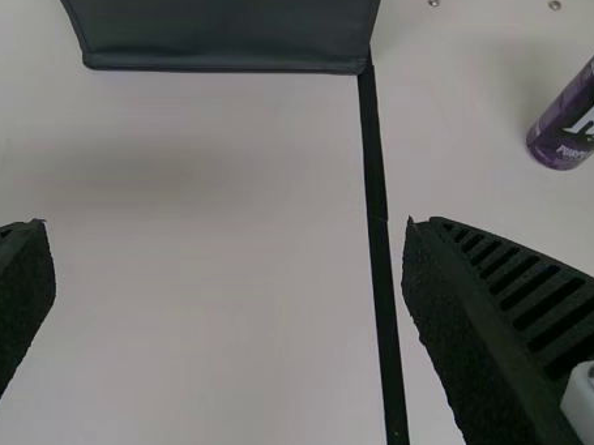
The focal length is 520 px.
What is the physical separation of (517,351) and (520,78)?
54.5cm

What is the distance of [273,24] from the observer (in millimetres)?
479

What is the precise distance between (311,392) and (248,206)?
16.9 cm

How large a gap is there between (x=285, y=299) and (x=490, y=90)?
0.311 m

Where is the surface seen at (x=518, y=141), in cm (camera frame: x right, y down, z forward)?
(22.0, -8.1, 52.0)

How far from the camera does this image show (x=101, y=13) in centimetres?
45.7

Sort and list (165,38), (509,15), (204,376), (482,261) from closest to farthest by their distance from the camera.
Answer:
(482,261), (204,376), (165,38), (509,15)

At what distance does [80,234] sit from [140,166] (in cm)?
8.4

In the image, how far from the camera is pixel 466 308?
8.6 cm

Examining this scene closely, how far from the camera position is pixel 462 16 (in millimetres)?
580

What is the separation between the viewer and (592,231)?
487mm

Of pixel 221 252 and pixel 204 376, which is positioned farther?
pixel 221 252

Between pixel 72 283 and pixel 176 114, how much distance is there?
19.1 cm

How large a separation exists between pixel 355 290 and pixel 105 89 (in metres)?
0.320

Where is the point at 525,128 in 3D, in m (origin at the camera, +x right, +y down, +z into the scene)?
(0.230, -0.095, 0.526)

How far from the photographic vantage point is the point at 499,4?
59.1cm

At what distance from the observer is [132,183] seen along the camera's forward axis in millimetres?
472

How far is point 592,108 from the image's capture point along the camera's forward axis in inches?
16.80

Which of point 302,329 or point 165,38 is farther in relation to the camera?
point 165,38

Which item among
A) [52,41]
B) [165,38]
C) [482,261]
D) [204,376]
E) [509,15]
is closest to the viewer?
[482,261]

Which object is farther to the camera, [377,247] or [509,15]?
[509,15]

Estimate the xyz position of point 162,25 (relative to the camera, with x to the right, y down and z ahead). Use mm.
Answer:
(-128, -188, 474)

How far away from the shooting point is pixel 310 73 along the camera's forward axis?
1.752 ft
